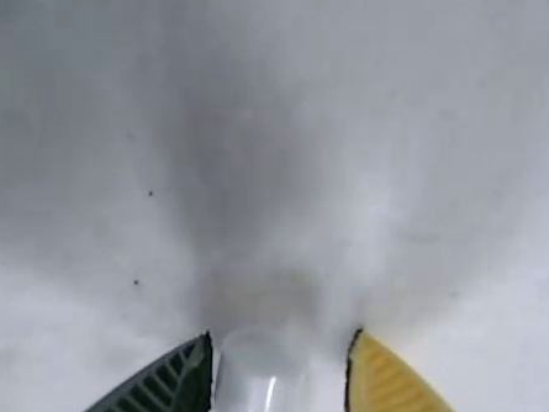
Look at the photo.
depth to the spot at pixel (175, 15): 9 centimeters
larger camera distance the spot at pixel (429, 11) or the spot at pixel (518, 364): the spot at pixel (518, 364)
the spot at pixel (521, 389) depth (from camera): 13 centimeters
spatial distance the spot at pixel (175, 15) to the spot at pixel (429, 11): 4 centimeters
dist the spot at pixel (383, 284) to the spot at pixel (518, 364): 4 centimeters
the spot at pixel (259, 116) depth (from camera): 10 centimeters
